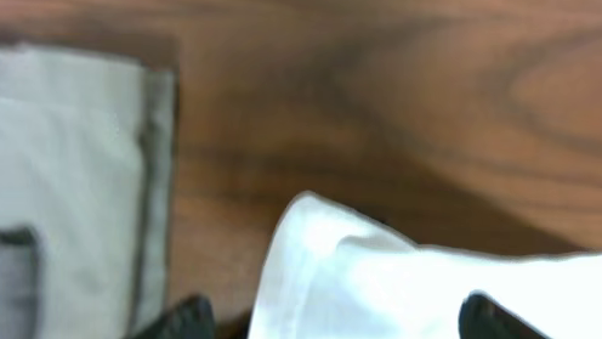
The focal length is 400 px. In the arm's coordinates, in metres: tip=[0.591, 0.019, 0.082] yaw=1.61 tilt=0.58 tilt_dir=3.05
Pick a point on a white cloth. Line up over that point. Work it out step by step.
White cloth: at (47, 114)
Where the gripper would land: (323, 277)
Gap right in the picture ≈ -0.103 m
Gap up in the picture ≈ 0.060 m
Picture right, in the arm's axes = (cos(yaw), sin(yaw)) = (cos(1.61), sin(1.61)) = (-0.039, 0.999)
Picture up, in the arm's axes = (-sin(yaw), cos(yaw)) = (-0.999, -0.039)
Move = gap right × picture right + gap up × picture up = -0.103 × (-0.039, 0.999) + 0.060 × (-0.999, -0.039) = (-0.056, -0.105) m
Goal = tip + move = (0.591, 0.019) + (-0.056, -0.105) = (0.535, -0.086) m
Distance to move = √((-0.056)² + (-0.105)²) = 0.119 m
Lined up before the move (within 0.02 m)? 0.119 ≥ 0.02, so no
